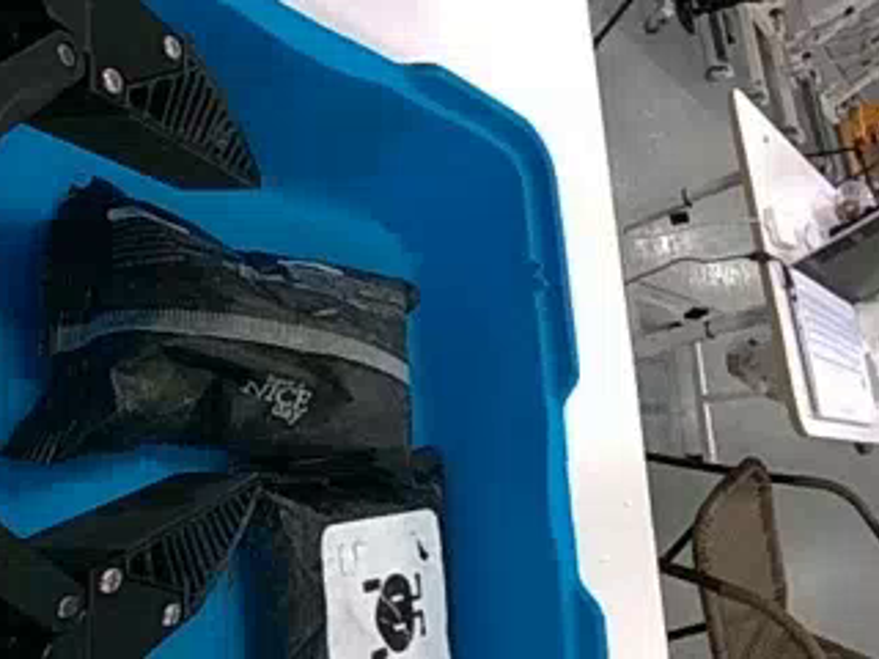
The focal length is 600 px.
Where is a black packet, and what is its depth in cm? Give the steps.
Pixel: (226, 350)
Opposite edges: (47, 316), (407, 403)
Size in the image = sqrt((407 - 47)^2 + (403 - 316)^2) = 370 px
True size ≈ 11.5 cm
Depth = focal length * true size / size in the image = 600 * 11.5 / 370 = 18.6 cm
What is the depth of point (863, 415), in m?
1.072
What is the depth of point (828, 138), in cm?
467.6
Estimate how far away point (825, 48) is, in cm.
459.5
